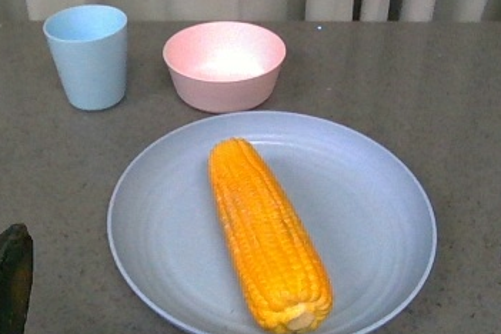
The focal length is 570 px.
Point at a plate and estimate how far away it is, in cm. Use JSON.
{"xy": [363, 206], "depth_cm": 43.1}
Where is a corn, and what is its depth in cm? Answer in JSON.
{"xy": [280, 270], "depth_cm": 33.6}
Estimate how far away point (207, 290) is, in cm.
37.0
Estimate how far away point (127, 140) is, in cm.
51.8
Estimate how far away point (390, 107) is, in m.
0.561
